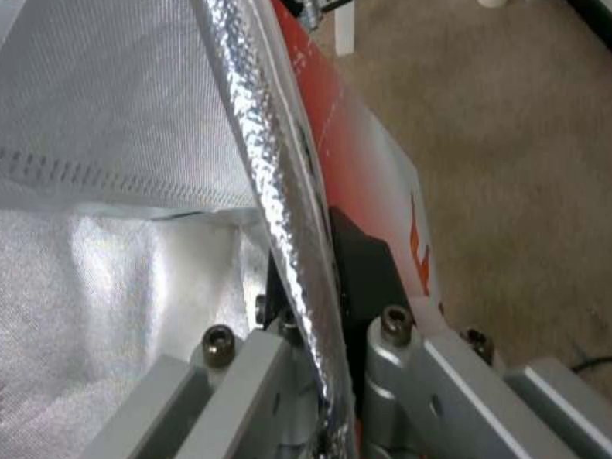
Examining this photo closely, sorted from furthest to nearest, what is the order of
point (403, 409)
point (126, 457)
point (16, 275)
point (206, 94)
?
point (16, 275) > point (206, 94) > point (403, 409) > point (126, 457)

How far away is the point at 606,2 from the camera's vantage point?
90.0 cm

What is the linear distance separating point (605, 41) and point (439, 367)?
3.765ft

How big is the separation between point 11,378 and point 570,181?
36.23 inches

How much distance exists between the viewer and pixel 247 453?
0.071m

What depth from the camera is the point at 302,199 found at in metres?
0.092

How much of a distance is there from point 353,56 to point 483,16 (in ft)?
1.206

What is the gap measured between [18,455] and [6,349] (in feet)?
0.147

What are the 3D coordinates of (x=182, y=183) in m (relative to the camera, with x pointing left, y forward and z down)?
(0.063, 0.189, -0.018)

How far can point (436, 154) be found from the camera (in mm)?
860

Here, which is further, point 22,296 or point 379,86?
point 379,86

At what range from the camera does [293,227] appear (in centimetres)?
9.1

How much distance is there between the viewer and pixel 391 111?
939 millimetres

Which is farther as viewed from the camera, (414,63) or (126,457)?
(414,63)

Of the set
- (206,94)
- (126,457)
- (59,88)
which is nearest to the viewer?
(126,457)

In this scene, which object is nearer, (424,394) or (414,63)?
(424,394)

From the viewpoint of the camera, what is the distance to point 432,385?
8.4cm

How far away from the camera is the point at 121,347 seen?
22.5 centimetres

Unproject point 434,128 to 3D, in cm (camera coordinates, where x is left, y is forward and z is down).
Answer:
(-30.4, 89.3, -17.9)

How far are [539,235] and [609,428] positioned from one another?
2.541ft

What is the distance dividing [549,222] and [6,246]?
0.841 metres

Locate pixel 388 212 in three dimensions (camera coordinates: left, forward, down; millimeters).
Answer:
(-42, 196, -7)

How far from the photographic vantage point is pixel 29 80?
5.22 inches
